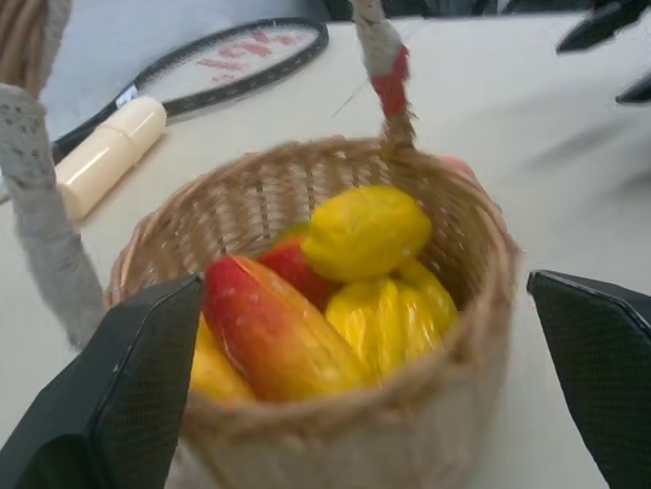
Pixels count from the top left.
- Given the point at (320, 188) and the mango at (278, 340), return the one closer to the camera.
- The mango at (278, 340).
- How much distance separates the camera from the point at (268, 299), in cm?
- 21.4 cm.
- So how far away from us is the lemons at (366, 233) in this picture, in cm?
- 23.6 cm.
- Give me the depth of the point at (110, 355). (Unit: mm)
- 65 mm.
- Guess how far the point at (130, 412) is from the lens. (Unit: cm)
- 6.4 cm.
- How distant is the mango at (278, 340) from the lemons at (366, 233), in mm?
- 70 mm.
